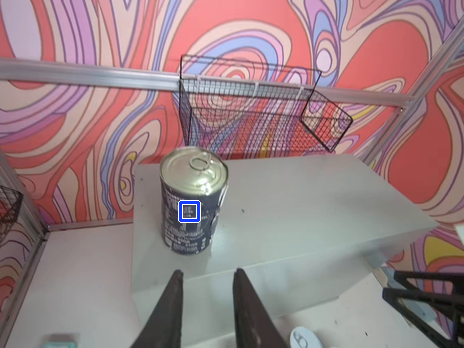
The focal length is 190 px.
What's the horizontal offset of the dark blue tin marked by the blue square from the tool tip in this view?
Looks like 1.6 centimeters left.

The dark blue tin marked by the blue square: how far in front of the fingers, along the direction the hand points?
9.8 centimeters or so.

